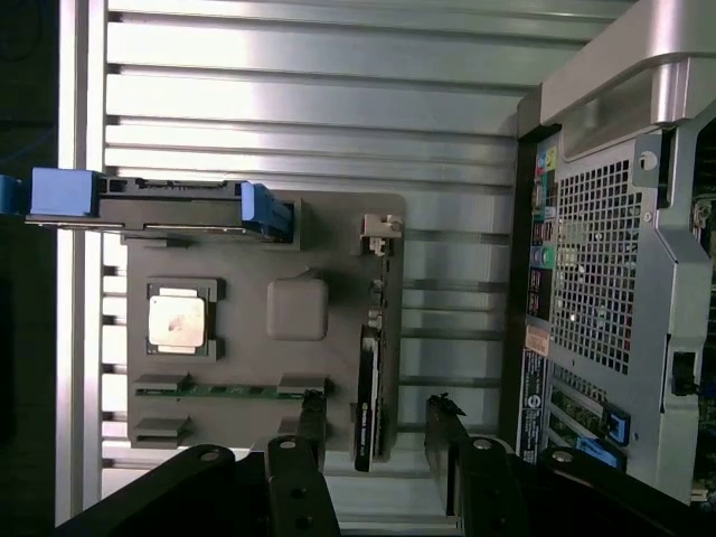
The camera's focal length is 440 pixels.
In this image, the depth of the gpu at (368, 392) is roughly 28.0 cm.
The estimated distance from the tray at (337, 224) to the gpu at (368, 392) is 13.5 cm.
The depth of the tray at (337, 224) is 34.8 cm.
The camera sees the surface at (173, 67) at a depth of 34.6 cm.
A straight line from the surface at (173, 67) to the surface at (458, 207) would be 25.2 cm long.
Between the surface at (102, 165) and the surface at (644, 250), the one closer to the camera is the surface at (644, 250).
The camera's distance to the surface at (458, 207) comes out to 35.5 cm.
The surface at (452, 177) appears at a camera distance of 35.4 cm.
